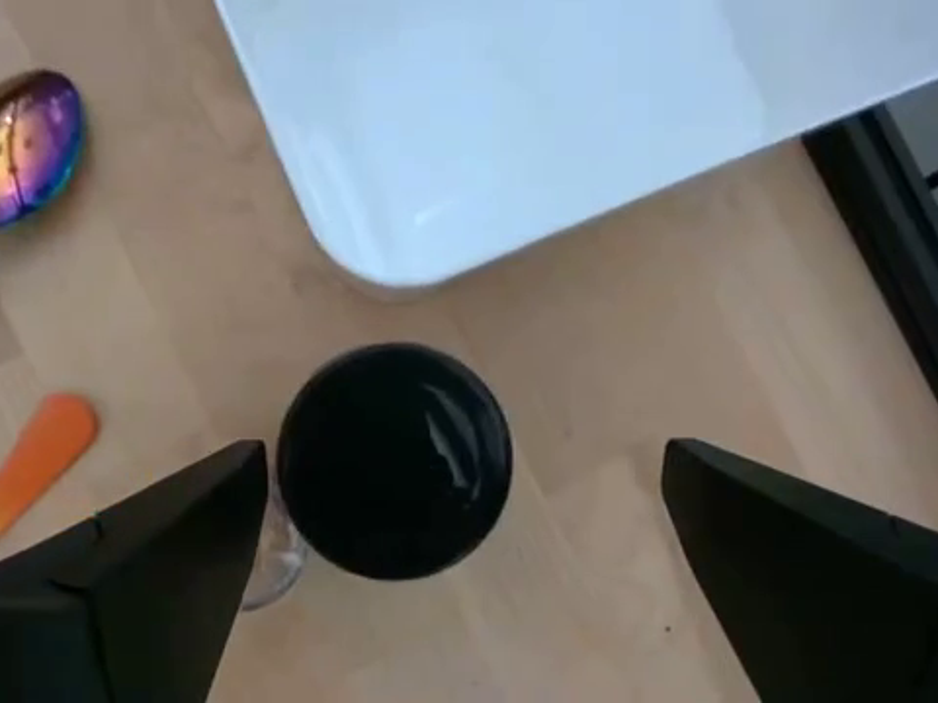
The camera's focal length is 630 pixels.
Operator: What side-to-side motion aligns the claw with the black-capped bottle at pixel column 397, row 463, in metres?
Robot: 0.011 metres to the left
